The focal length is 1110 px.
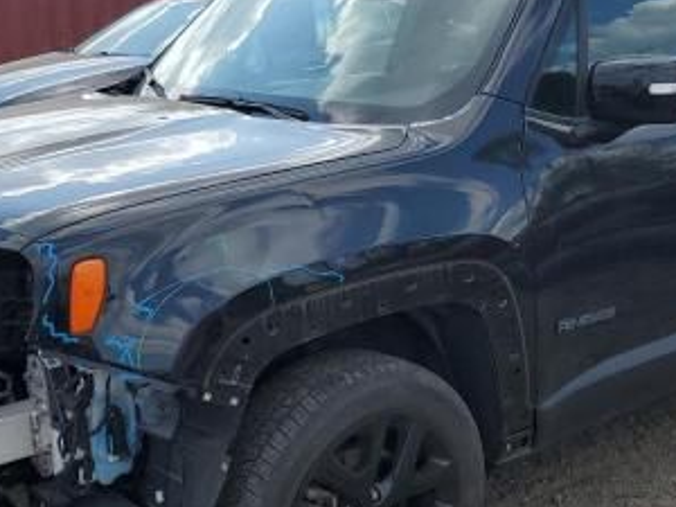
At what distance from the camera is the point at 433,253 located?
2762mm

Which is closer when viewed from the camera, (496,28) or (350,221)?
(350,221)

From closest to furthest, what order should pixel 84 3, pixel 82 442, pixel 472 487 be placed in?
pixel 82 442 < pixel 472 487 < pixel 84 3

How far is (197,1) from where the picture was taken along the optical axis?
8.55 m

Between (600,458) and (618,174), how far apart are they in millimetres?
1347

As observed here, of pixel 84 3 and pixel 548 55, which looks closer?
pixel 548 55

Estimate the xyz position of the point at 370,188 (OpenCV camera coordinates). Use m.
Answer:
(0.08, -0.16, 2.70)

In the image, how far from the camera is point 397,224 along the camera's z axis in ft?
8.87

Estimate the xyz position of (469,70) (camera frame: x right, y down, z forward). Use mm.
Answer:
(365, -503, 3057)

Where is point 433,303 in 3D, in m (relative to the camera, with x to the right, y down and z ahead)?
(0.24, 0.13, 2.80)

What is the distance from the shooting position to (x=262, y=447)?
8.40 ft

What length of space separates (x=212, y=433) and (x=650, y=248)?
1526 mm

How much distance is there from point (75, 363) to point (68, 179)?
484mm

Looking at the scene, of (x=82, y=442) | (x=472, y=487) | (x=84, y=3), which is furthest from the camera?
(x=84, y=3)

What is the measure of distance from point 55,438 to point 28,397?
16 centimetres

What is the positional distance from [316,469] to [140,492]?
40 centimetres

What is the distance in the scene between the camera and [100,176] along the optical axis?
267 cm

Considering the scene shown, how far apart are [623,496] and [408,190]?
5.42 ft

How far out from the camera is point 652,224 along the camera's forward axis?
3.29m

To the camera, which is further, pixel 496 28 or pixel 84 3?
pixel 84 3

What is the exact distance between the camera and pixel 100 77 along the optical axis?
7.21 meters

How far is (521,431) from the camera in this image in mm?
3117

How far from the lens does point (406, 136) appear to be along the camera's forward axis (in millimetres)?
2910
